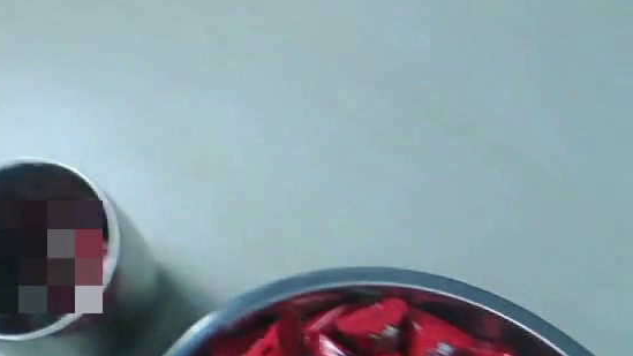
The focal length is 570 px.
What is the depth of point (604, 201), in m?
0.283
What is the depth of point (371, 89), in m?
0.308
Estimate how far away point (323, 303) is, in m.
0.238
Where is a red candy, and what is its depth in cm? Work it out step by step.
Position in the image: (370, 328)
Edges: (347, 340), (405, 319)
Size in the image = √((405 − 347)² + (340 − 319)²) = 62 px
Actual size ≈ 2.6 cm
Distance from the camera = focal length × actual size ÷ size in the image = 570 × 2.6 ÷ 62 = 23.9 cm
